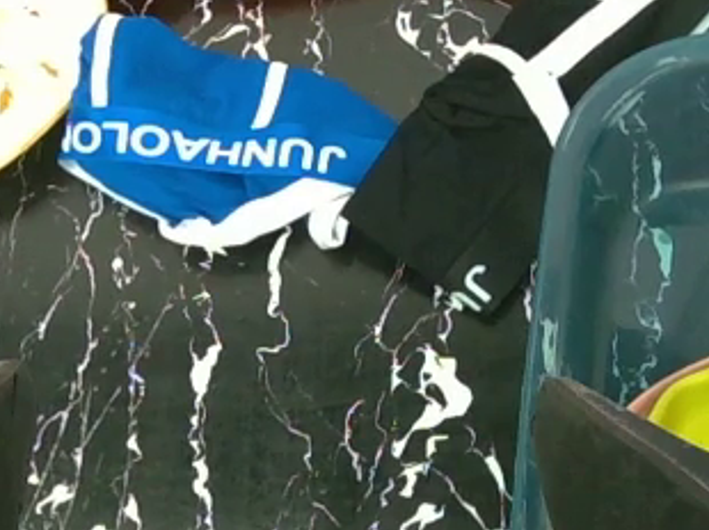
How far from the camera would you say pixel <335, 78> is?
20.7 inches.
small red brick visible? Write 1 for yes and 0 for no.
0
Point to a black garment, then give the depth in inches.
<515, 126>, 18.5 inches
